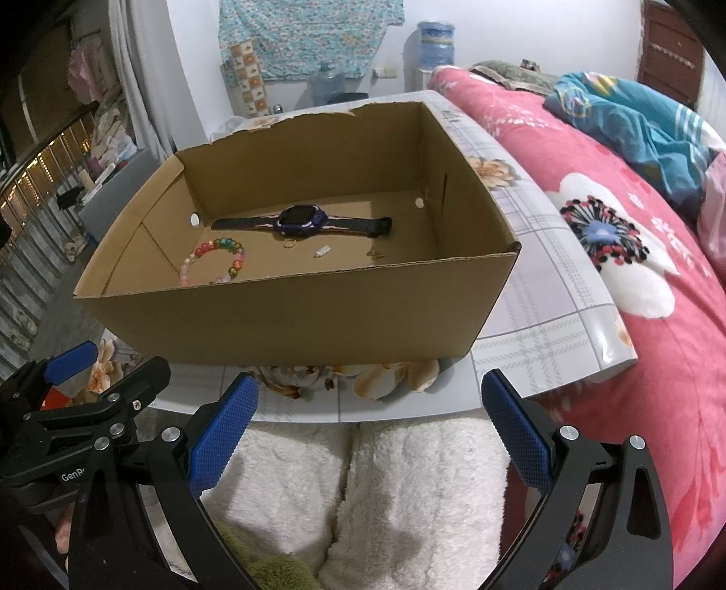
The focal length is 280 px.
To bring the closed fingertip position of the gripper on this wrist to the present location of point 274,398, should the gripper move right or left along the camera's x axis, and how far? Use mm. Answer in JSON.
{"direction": "left", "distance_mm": 74}

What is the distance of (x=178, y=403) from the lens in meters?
0.19

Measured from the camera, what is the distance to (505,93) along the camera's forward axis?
50.7cm

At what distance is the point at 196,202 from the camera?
29.8 cm

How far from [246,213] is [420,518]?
14.61 inches

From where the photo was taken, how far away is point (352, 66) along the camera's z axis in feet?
4.93

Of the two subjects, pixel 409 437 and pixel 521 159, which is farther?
pixel 521 159

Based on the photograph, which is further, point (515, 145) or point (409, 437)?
point (515, 145)

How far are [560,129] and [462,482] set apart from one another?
2.064ft

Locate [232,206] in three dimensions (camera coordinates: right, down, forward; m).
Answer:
(-0.182, -0.121, 0.318)

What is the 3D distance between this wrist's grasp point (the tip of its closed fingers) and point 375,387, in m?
0.07

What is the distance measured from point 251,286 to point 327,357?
0.09 m

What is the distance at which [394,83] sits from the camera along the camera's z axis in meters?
1.65

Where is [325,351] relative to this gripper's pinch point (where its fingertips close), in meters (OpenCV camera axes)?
(-0.031, -0.002, 0.047)

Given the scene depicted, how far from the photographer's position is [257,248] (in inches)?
11.09

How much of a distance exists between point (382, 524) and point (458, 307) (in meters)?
0.17

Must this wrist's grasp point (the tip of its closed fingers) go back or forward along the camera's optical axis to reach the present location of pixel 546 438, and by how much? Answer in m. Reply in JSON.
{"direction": "back", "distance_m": 0.067}

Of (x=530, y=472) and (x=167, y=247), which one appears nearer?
(x=530, y=472)

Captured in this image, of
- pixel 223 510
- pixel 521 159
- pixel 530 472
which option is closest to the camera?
pixel 530 472

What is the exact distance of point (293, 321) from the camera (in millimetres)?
141

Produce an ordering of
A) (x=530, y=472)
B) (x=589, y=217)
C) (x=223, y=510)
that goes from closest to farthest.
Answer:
(x=530, y=472)
(x=223, y=510)
(x=589, y=217)

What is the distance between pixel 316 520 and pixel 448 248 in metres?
0.27

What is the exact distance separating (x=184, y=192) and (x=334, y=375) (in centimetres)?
28.9

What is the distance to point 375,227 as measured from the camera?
0.27 metres

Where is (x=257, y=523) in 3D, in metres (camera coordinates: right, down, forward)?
(-0.100, 0.197, 0.170)

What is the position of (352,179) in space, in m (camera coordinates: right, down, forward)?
(-0.022, -0.138, 0.303)

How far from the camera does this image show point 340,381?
195 mm
